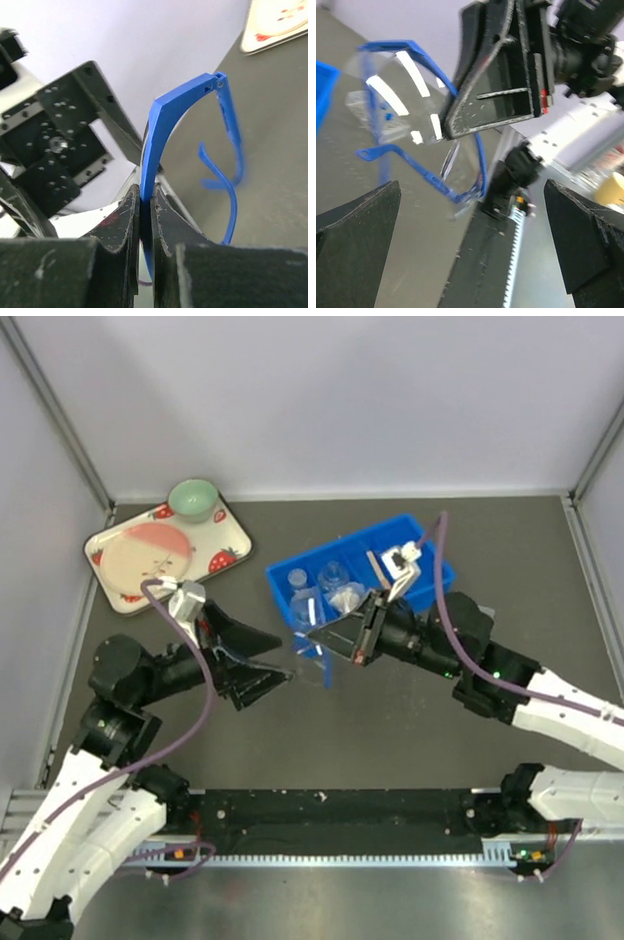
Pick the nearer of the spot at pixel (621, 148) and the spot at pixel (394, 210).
The spot at pixel (394, 210) is the nearer one.
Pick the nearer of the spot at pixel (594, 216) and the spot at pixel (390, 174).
The spot at pixel (594, 216) is the nearer one.
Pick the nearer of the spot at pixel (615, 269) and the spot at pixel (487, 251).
The spot at pixel (615, 269) is the nearer one.
